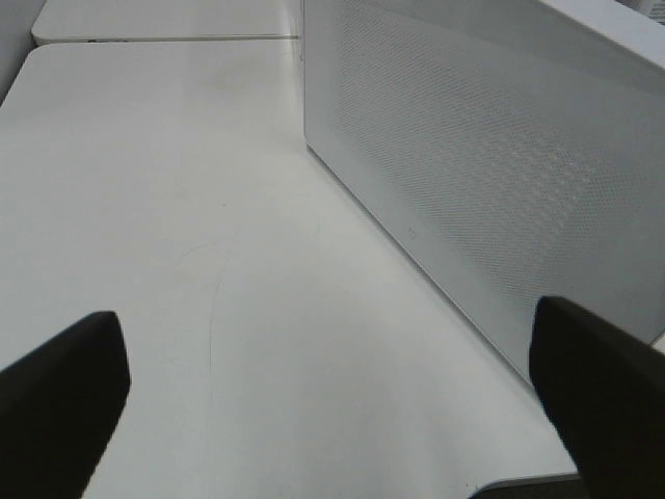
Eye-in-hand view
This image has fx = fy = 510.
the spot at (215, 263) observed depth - 45.5 cm
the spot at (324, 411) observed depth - 37.1 cm
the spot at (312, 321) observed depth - 41.9 cm
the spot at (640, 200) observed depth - 24.8 cm
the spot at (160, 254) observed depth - 46.0 cm
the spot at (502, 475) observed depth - 34.7 cm
